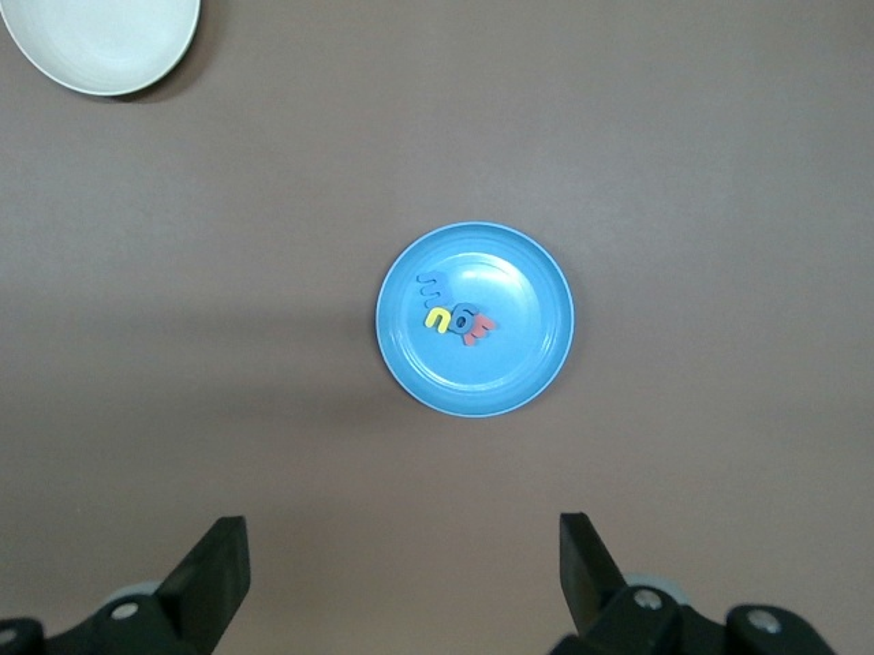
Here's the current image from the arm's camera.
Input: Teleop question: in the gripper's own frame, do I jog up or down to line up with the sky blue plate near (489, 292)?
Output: up
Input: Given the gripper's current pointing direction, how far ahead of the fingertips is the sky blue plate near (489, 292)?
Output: 15.3 in
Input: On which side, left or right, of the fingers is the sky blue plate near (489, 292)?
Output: right
